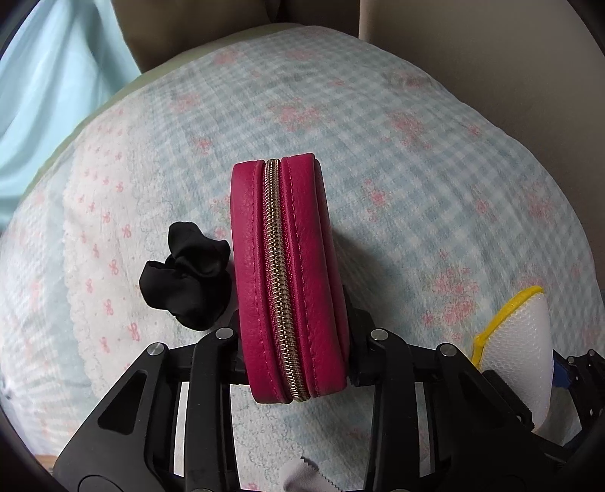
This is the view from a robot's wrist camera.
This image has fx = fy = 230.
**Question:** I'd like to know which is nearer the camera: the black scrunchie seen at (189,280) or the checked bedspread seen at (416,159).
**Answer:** the black scrunchie

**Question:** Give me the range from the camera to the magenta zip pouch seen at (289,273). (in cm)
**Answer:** 7.3 cm

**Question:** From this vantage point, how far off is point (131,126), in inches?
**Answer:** 9.3 in

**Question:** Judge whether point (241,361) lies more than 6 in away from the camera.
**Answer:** no

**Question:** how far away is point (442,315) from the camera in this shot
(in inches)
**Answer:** 5.1 in

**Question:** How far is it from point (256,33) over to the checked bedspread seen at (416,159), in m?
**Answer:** 0.426 m

